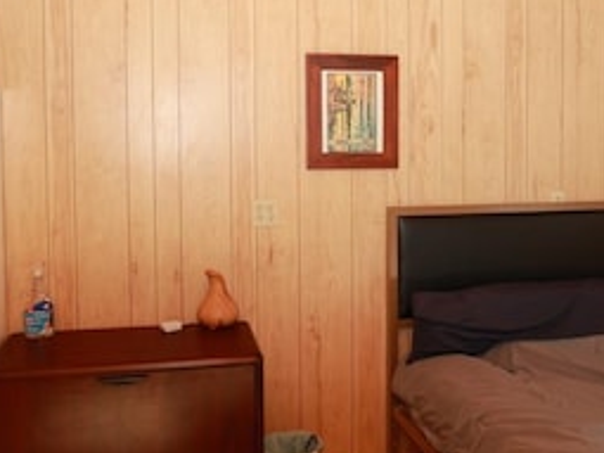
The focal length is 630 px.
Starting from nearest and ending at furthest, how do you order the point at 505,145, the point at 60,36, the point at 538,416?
the point at 538,416
the point at 60,36
the point at 505,145

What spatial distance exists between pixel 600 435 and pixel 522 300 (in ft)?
2.75

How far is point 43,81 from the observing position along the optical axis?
2.43 m

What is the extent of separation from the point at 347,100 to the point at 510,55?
824 mm

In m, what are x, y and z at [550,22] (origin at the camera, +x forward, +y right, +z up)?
(2.88, 1.17, 0.96)

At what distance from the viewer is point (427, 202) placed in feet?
9.31

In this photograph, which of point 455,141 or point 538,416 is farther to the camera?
point 455,141

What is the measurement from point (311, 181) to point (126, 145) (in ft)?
2.55

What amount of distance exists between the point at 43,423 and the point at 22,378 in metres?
0.17

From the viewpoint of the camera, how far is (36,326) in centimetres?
243

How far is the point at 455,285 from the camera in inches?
111

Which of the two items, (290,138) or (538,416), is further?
(290,138)

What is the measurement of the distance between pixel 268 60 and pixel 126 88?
588 mm

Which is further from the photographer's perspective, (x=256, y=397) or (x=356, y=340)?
(x=356, y=340)

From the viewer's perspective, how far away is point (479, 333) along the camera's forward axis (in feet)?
8.64

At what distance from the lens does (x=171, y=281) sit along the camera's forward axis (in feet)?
8.62

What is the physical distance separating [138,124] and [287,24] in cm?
74

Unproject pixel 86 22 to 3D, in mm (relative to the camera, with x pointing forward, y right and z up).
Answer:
(2436, -842, 806)

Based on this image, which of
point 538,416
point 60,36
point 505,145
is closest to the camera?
point 538,416

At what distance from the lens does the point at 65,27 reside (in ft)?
7.95

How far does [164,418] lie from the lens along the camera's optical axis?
223 centimetres

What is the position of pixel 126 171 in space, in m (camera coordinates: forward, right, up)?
(2.54, -0.70, 0.23)

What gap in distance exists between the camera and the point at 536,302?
2667 millimetres
